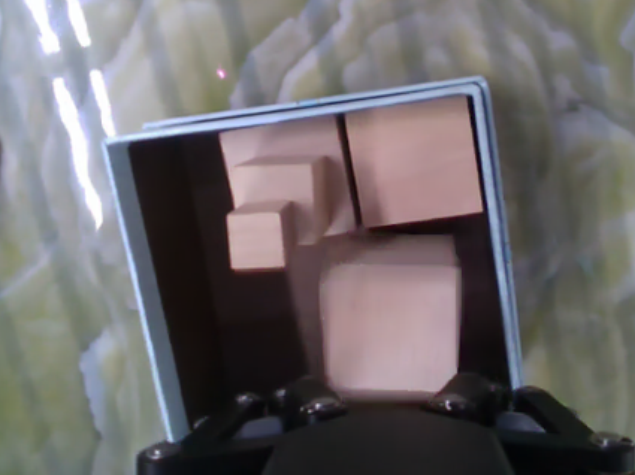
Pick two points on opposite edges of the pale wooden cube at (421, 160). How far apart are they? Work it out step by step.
Actual size ≈ 4.9 cm
Endpoints: (353, 170), (475, 153)
Size in the image = √((475 - 353)² + (170 - 153)²) = 123 px
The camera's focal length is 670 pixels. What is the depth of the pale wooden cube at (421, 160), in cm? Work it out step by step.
Depth = focal length × actual size / size in the image = 670 × 4.9 / 123 = 26.7 cm
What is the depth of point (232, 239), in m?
0.23
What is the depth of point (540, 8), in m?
0.31
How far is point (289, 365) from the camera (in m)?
0.34
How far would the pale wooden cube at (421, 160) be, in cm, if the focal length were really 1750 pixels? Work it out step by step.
Depth = focal length × actual size / size in the image = 1750 × 4.9 / 123 = 69.7 cm
